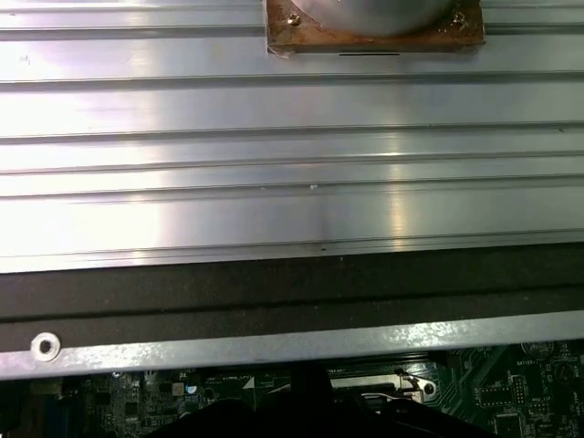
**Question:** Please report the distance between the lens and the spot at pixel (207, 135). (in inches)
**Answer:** Depth: 9.8 inches.

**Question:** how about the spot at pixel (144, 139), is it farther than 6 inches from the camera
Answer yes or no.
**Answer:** Yes.

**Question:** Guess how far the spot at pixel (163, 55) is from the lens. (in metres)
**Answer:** Approximately 0.253 metres.

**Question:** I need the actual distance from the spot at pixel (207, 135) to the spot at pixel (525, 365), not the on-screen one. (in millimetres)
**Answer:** ~248 millimetres

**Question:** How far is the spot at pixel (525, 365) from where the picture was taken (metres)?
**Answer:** 0.213 metres, roughly.

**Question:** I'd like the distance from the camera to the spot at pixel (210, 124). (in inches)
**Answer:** Looks like 9.8 inches.

